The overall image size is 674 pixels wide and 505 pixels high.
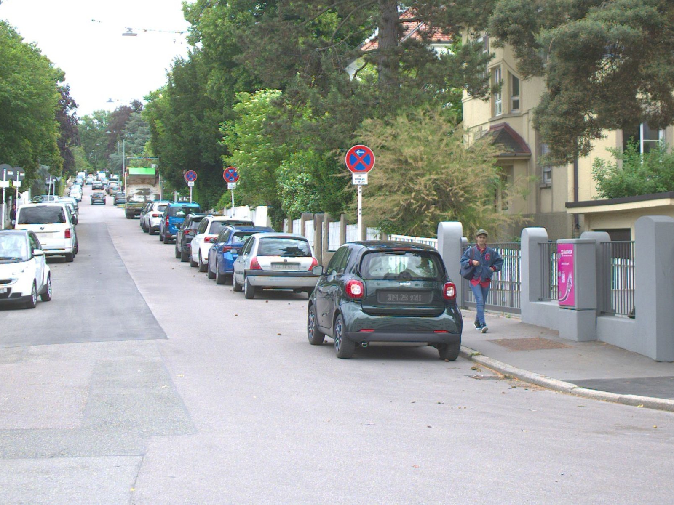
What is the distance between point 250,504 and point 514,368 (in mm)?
10093

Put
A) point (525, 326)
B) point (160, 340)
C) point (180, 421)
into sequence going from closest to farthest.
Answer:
1. point (180, 421)
2. point (160, 340)
3. point (525, 326)

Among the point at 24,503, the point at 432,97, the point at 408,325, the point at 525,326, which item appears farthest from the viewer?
the point at 432,97

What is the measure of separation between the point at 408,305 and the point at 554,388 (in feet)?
9.47

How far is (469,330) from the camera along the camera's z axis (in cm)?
2318

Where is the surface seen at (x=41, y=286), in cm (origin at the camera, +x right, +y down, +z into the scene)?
(-580, 67, 2822)

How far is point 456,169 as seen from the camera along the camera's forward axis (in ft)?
110

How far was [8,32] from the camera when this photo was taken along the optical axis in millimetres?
64067

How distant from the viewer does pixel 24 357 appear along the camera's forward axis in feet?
63.6

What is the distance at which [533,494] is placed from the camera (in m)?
8.99

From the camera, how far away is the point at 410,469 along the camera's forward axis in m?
9.97

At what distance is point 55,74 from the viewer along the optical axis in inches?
2561

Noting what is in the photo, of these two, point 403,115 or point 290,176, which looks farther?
point 290,176

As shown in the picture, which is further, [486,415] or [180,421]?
[486,415]

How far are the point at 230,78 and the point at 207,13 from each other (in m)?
3.58

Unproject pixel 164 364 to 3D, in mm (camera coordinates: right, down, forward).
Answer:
(-2152, 1389, 17941)

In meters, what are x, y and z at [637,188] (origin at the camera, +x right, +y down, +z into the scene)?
(7.44, -1.57, 35.89)

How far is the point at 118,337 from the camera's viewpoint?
72.1 feet

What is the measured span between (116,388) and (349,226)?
86.3 ft

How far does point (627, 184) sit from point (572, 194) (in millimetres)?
4056

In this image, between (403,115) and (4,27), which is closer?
(403,115)

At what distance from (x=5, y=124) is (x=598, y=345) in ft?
161

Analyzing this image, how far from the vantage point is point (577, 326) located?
20.6 meters
